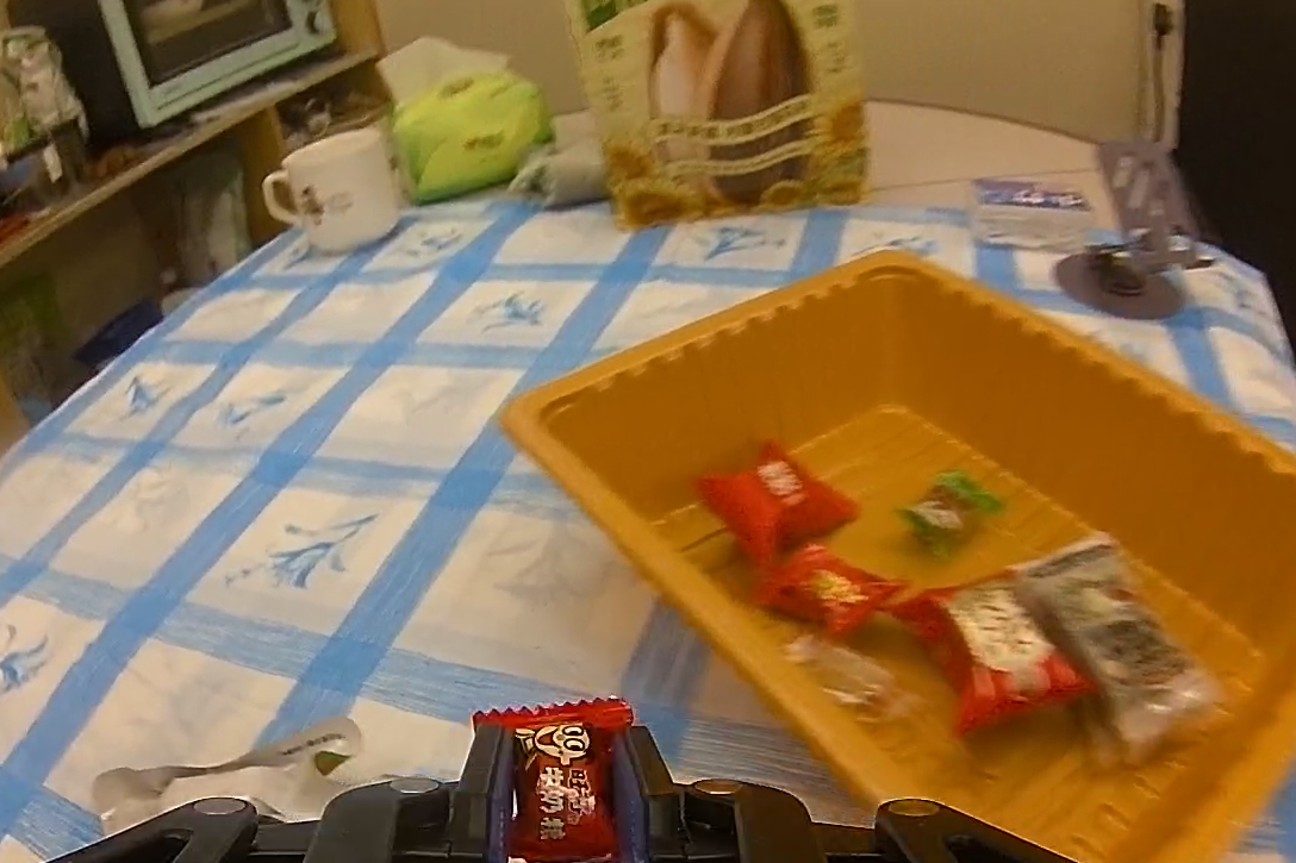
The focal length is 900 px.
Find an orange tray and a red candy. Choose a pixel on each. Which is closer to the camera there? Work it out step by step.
Orange tray: at (884, 368), depth: about 39.6 cm
Red candy: at (772, 502), depth: about 32.5 cm
Depths: 32.5 < 39.6
Closer: red candy
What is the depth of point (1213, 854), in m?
0.154
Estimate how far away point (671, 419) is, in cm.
35.8
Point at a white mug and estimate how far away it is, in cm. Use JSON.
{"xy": [341, 180], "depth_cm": 65.1}
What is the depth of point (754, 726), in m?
0.287
